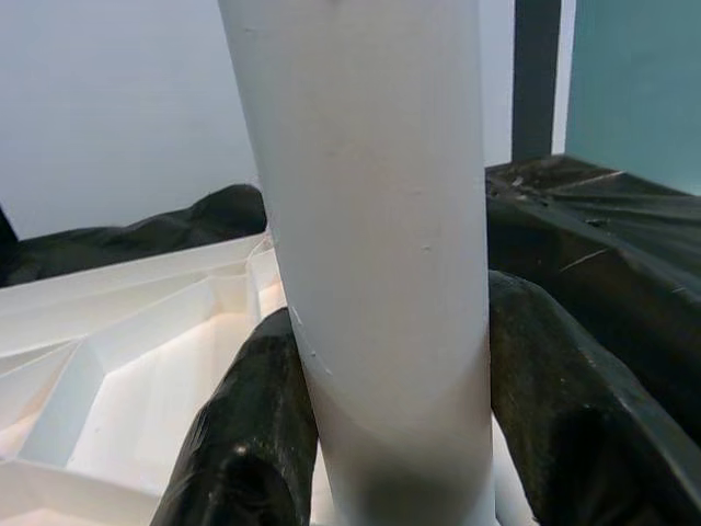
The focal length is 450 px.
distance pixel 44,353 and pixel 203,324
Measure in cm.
9.3 centimetres

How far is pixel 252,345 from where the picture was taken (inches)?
2.8 inches

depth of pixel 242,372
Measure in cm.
6.5 centimetres

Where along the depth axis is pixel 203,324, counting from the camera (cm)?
30.2 centimetres

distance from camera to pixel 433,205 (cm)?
6.0 centimetres

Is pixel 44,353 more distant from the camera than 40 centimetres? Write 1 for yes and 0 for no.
0

